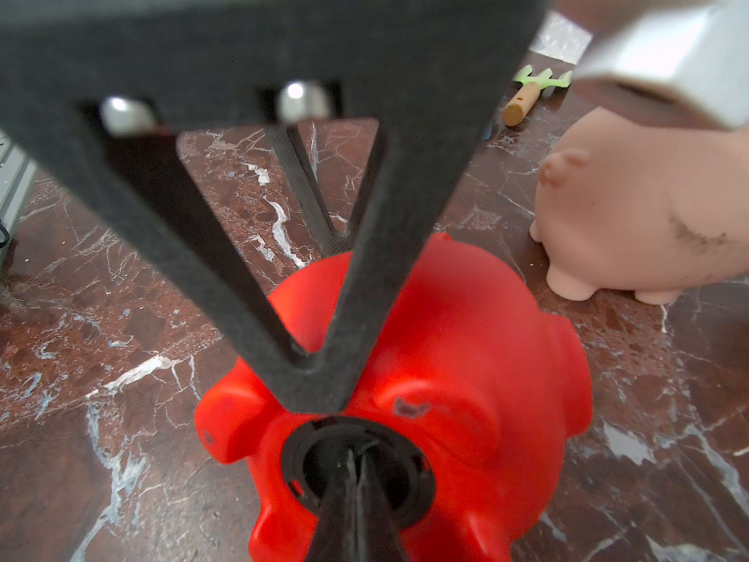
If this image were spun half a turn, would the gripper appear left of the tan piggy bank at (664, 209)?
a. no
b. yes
a

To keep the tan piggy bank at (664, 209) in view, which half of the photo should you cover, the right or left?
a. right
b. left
b

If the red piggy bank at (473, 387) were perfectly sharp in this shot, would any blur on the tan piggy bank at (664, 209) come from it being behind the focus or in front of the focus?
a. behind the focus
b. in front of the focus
a

